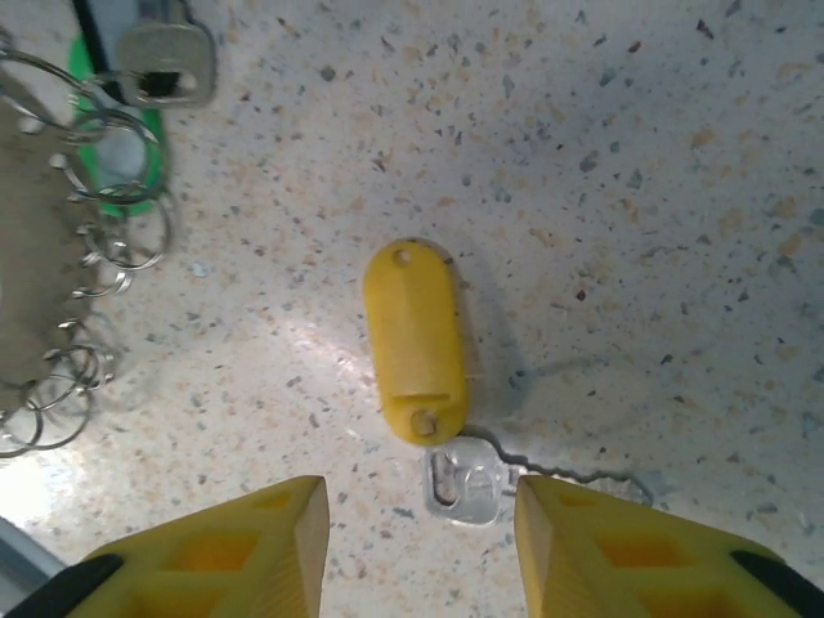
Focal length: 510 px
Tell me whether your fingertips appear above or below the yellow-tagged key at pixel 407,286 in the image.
below
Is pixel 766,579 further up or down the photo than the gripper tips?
down
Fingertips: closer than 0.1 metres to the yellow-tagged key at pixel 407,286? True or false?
true
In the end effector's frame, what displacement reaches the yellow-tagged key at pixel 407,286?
left by 0.003 metres, up by 0.027 metres, forward by 0.039 metres
